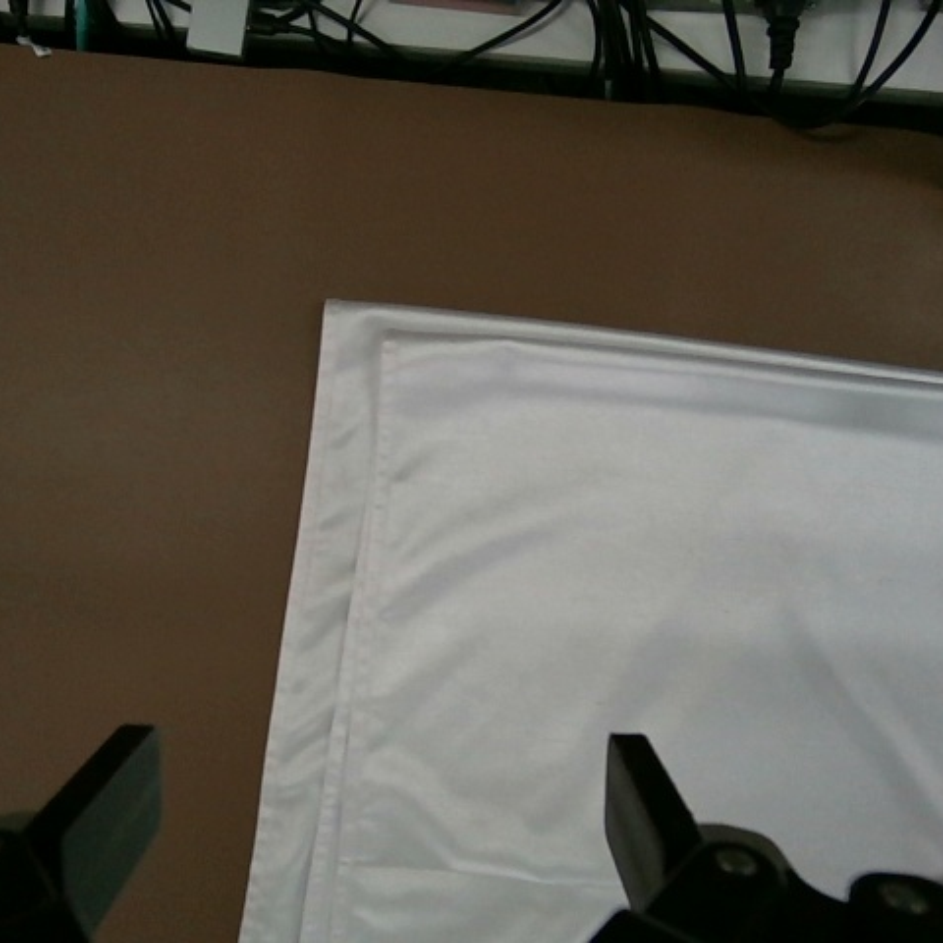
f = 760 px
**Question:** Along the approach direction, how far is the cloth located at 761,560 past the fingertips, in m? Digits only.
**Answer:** 0.333

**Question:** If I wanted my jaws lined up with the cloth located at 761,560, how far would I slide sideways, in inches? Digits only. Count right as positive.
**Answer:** +8.9

